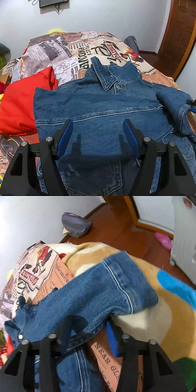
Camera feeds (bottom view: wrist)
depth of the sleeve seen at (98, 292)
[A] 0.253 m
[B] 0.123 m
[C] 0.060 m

[B]

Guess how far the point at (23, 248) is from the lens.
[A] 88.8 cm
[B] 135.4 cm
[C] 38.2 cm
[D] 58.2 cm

[A]

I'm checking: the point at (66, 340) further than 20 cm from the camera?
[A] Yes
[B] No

[B]

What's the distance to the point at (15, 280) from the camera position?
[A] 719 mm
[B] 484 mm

[B]

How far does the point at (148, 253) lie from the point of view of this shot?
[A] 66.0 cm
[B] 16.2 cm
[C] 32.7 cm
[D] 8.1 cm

[A]

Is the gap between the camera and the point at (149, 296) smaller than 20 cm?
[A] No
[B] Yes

[B]

